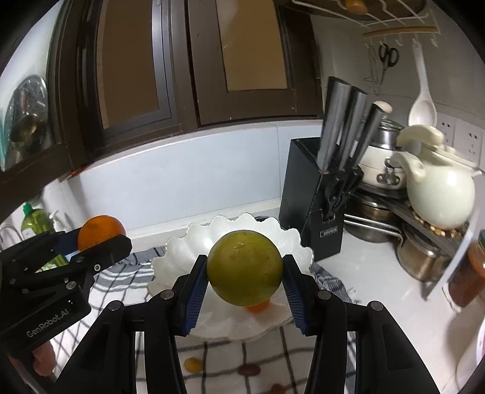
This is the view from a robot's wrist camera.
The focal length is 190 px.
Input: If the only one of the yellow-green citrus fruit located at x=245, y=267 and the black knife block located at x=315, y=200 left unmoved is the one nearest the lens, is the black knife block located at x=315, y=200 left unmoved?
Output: No.
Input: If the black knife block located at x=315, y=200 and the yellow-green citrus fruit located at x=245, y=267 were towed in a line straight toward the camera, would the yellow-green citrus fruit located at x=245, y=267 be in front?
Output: Yes.
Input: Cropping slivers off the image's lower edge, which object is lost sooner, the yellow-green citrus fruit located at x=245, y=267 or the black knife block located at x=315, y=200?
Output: The yellow-green citrus fruit.
